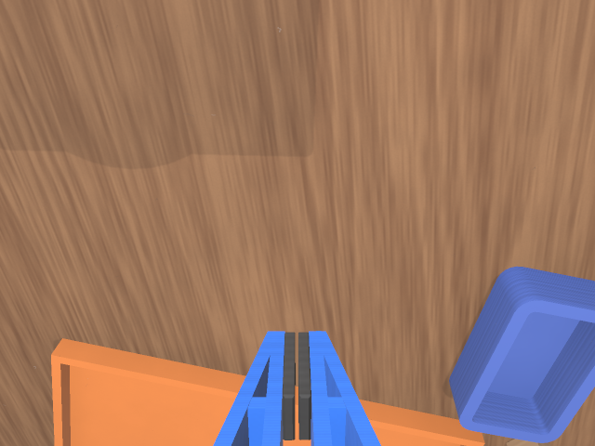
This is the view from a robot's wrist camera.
the point at x=567, y=304 distance from lens = 24.2 cm
the tray at pixel x=534, y=361 camera depth = 29.4 cm
depth to the point at x=165, y=203 = 26.1 cm
